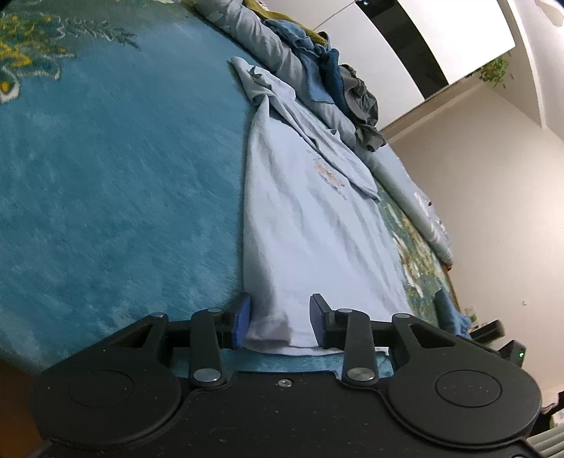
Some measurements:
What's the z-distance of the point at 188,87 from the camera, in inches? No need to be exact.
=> 9 in.
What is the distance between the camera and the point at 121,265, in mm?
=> 107 mm.
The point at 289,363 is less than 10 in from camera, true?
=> Yes.
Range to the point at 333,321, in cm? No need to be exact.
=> 10 cm.
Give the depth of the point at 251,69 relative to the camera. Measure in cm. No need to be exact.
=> 36 cm.
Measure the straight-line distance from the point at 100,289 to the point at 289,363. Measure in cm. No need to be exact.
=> 12 cm.
